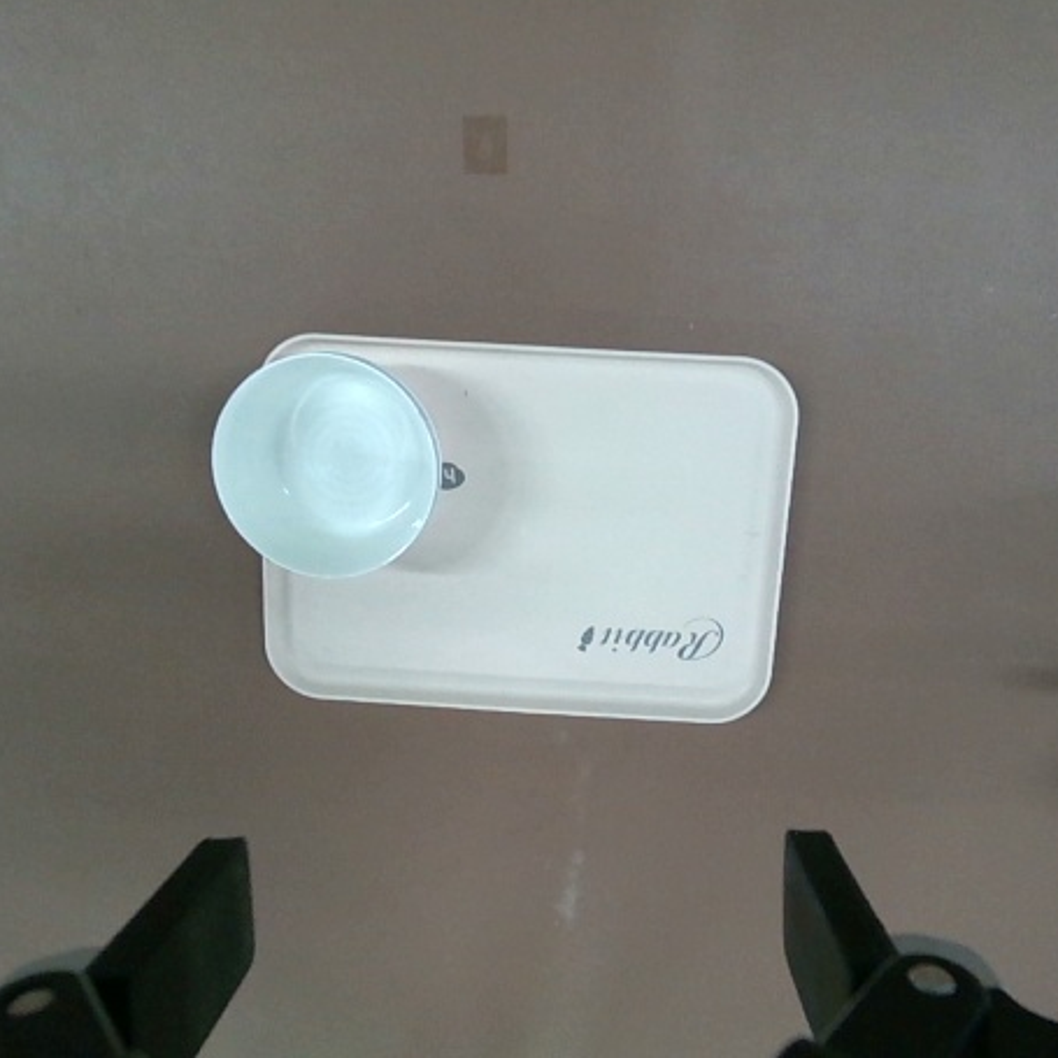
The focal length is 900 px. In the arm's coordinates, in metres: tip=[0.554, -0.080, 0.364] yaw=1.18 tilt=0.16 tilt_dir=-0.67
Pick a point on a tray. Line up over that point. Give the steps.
Tray: pixel (596, 545)
Where the gripper would land: (589, 464)
Error right in the image ≈ 0.003 m
Error up in the image ≈ -0.049 m
Image right, in the arm's axes = (cos(yaw), sin(yaw)) = (cos(1.18), sin(1.18)) = (0.381, 0.925)
Image up, in the arm's axes = (-sin(yaw), cos(yaw)) = (-0.925, 0.381)
Move = error right × image right + error up × image up = 0.003 × (0.381, 0.925) + (-0.049) × (-0.925, 0.381) = (0.046, -0.016) m
Goal = tip + move = (0.554, -0.080) + (0.046, -0.016) = (0.600, -0.096) m
Distance to move = √(0.046² + (-0.016)²) = 0.049 m
Lined up before moving (within 0.02 m)? 0.049 ≥ 0.02, so no
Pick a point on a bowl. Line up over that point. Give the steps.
Bowl: pixel (331, 461)
Where the gripper would land: (589, 464)
Error right in the image ≈ -0.147 m
Error up in the image ≈ 0.007 m
Image right, in the arm's axes = (cos(yaw), sin(yaw)) = (cos(1.18), sin(1.18)) = (0.381, 0.925)
Image up, in the arm's axes = (-sin(yaw), cos(yaw)) = (-0.925, 0.381)
Move = error right × image right + error up × image up = -0.147 × (0.381, 0.925) + 0.007 × (-0.925, 0.381) = (-0.062, -0.133) m
Goal = tip + move = (0.554, -0.080) + (-0.062, -0.133) = (0.492, -0.213) m
Distance to move = √((-0.062)² + (-0.133)²) = 0.147 m
Lined up before moving (within 0.02 m)? 0.147 ≥ 0.02, so no
